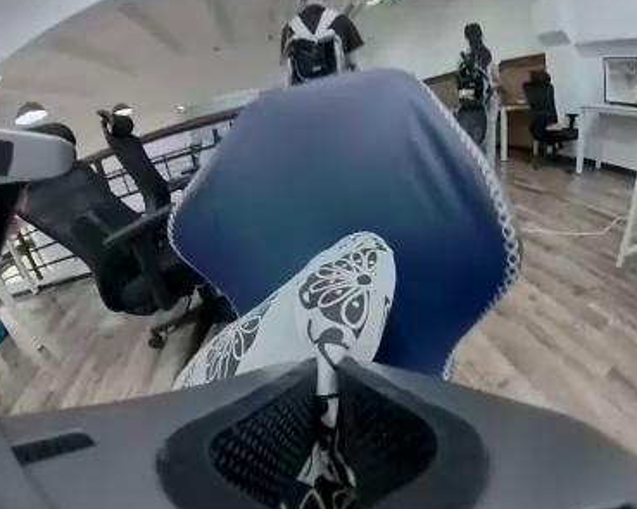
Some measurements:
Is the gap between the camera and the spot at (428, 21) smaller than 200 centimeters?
No
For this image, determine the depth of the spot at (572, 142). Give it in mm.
I'd estimate 2074 millimeters.
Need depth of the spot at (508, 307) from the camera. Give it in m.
0.883 meters, roughly.
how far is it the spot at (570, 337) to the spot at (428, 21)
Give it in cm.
Close to 530.2 centimeters.
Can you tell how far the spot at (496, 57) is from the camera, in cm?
It's 263.7 centimeters away.
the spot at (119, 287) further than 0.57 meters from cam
Yes
